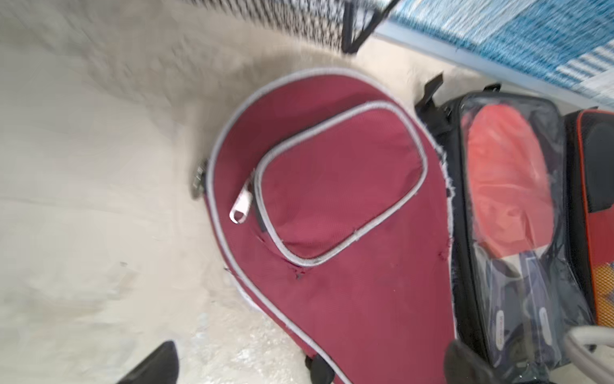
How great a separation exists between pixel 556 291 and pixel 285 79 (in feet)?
1.129

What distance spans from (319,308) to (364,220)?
0.068m

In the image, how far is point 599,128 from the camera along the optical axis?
13.20 inches

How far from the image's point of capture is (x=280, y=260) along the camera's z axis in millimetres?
187

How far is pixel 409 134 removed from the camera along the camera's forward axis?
218mm

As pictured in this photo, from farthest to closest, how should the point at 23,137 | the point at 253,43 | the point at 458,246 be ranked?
the point at 458,246 → the point at 253,43 → the point at 23,137

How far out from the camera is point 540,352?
0.256 metres

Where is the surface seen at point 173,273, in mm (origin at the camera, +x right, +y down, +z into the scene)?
(-95, 55, 195)

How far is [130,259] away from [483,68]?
431mm

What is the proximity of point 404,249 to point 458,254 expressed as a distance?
0.277 feet

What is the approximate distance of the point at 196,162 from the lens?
0.686 feet

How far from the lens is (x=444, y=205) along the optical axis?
0.231m

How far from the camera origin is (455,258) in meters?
0.263

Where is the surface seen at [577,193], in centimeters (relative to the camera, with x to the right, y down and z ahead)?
(32.2, 0.2, 31.2)

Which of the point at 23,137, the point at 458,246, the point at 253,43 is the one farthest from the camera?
the point at 458,246

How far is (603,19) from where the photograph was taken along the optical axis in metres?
0.300

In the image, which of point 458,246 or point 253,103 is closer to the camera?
point 253,103

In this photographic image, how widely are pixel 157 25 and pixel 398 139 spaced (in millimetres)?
202

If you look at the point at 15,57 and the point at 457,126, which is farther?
the point at 457,126

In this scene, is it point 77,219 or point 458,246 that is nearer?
point 77,219

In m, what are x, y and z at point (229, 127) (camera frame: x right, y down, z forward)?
(-0.054, -0.042, 0.191)

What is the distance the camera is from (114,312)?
0.181 m

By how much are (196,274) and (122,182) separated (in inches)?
3.13
